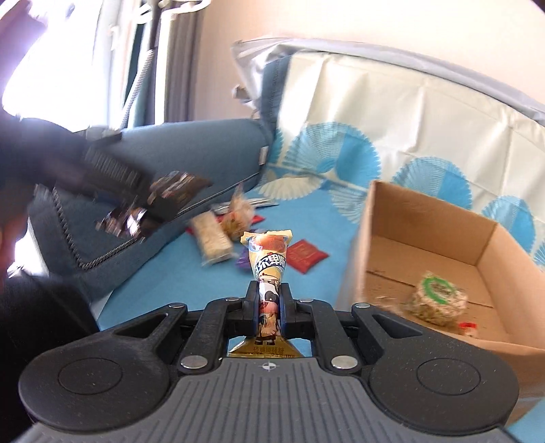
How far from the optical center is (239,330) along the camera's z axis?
0.299 ft

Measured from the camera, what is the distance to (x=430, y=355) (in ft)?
0.17

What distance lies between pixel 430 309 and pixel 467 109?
0.62 m

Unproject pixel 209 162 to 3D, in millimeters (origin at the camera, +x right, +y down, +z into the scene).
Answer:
(-114, -126, 461)

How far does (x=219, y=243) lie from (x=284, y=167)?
15.18 inches

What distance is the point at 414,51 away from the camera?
59.8 cm

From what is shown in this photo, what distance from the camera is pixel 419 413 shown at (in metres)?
0.03

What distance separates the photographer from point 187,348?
62mm

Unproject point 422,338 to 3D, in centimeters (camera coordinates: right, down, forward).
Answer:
(4.6, 3.3, 6.1)

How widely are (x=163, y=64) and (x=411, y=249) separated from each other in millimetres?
885

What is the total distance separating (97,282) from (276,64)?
28.79 inches

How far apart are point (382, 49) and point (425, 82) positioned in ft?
0.55

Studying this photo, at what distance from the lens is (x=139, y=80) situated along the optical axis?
2.042ft

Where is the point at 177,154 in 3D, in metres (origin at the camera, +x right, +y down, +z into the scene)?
(-0.152, -0.123, 0.389)

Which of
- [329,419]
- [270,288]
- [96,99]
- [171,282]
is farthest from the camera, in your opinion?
[96,99]

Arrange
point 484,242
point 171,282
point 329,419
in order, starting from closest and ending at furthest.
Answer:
point 329,419, point 171,282, point 484,242

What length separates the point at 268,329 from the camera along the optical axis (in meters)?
0.11

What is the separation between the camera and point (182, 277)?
335 mm

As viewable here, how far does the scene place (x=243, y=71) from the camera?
0.73m

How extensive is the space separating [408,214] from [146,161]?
0.44 meters

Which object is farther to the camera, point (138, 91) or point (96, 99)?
point (96, 99)

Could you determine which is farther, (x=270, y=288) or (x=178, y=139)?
(x=178, y=139)
